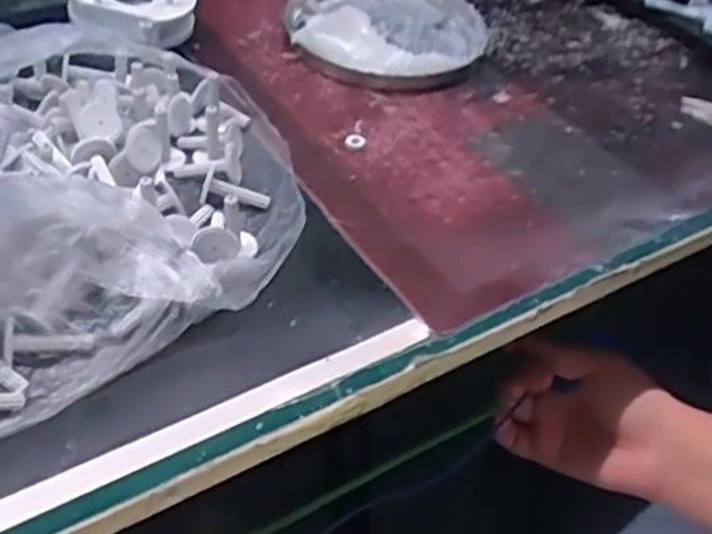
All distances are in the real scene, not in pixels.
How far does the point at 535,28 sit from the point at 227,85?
0.794 ft

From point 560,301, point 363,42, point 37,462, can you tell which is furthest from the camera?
point 363,42

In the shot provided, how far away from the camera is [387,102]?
0.43 meters

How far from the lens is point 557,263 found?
1.150 feet

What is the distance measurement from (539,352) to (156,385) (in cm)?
23.6

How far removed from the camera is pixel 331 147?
1.302 ft

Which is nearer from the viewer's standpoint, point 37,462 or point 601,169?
point 37,462

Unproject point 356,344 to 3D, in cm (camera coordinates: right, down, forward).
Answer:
(0.0, 3.2, 30.3)

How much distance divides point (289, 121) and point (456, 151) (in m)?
0.10

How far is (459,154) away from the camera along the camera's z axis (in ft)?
1.31

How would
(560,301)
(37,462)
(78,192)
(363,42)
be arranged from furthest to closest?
1. (363,42)
2. (560,301)
3. (78,192)
4. (37,462)

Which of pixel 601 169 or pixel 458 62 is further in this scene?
pixel 458 62

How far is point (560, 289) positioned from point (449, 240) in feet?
0.19

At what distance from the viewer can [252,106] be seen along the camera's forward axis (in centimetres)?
39.9

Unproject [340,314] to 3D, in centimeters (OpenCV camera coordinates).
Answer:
(-0.7, 2.0, 31.4)

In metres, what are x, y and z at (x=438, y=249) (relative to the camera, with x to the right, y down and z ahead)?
(0.039, -0.008, 0.348)

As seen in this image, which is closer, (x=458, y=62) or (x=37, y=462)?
(x=37, y=462)

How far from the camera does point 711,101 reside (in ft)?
1.51

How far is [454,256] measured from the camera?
0.35 meters

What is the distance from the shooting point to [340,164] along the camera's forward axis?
38.7 centimetres

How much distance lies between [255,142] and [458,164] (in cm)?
11.0

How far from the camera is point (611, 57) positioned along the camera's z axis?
49.6 cm

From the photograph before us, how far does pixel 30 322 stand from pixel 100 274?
3.1 cm
